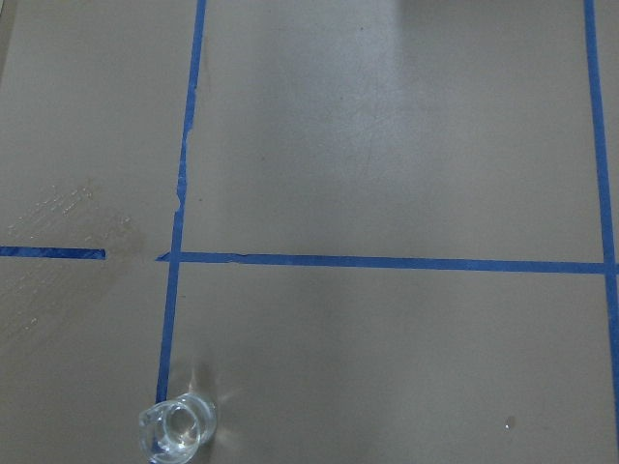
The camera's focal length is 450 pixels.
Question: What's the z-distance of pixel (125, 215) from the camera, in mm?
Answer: 444 mm.

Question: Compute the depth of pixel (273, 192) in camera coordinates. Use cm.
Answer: 43.6 cm.

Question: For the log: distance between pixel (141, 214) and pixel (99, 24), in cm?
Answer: 22.3 cm.

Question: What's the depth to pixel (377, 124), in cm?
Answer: 44.0 cm.

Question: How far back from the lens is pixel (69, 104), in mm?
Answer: 472 mm.

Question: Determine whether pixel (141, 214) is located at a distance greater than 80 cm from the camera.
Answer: No.

